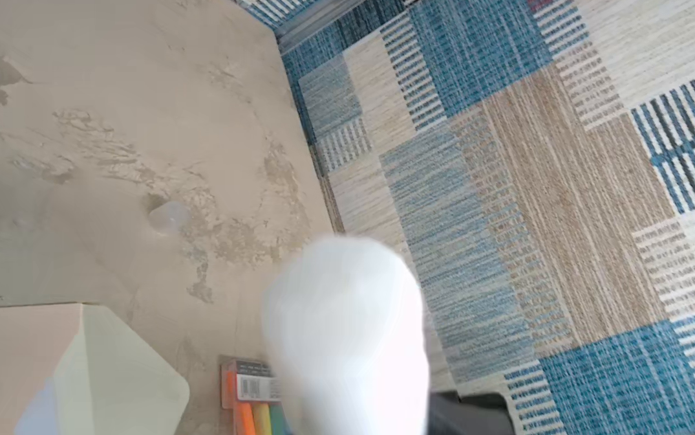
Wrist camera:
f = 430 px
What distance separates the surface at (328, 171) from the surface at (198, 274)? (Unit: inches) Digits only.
17
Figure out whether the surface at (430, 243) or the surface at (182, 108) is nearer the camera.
surface at (182, 108)
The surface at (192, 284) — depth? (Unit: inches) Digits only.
18
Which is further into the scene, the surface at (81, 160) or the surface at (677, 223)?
surface at (677, 223)
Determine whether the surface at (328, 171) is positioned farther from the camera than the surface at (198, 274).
Yep.
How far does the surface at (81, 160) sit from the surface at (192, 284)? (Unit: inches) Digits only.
6
